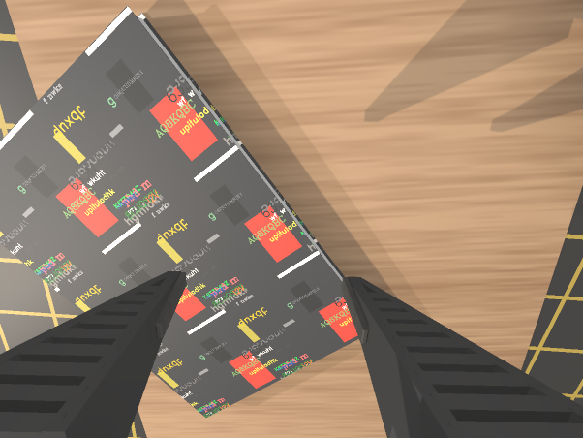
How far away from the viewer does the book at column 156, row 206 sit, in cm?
17cm
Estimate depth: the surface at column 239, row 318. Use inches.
8in
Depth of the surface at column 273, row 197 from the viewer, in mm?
171mm
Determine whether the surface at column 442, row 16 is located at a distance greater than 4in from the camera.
yes
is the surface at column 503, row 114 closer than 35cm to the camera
yes
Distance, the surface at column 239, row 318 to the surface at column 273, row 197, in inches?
3in
